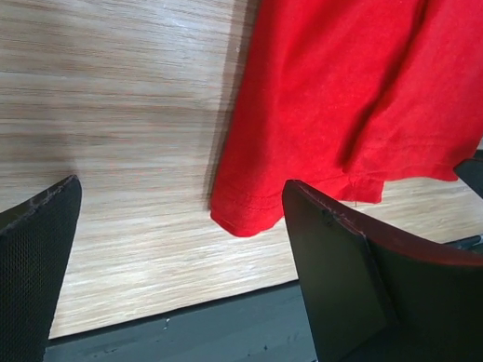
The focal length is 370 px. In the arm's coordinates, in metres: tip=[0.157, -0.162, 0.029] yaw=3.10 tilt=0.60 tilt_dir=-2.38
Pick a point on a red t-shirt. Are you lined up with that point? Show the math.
Red t-shirt: pixel (364, 92)
Spot straight below the gripper: (165, 162)
Offset right in the image ≈ 0.118 m
Offset up in the image ≈ 0.018 m
Image right, in the arm's axes = (cos(yaw), sin(yaw)) = (cos(3.10), sin(3.10)) = (-0.999, 0.042)
Image up, in the arm's axes = (-sin(yaw), cos(yaw)) = (-0.042, -0.999)
Move = offset right * image right + offset up * image up = 0.118 * (-0.999, 0.042) + 0.018 * (-0.042, -0.999) = (-0.119, -0.013) m
New position = tip + move = (0.157, -0.162) + (-0.119, -0.013) = (0.038, -0.175) m
Length of the move = sqrt((-0.119)^2 + (-0.013)^2) = 0.120 m
Lined up (within 0.02 m)? 0.120 >= 0.02, so no
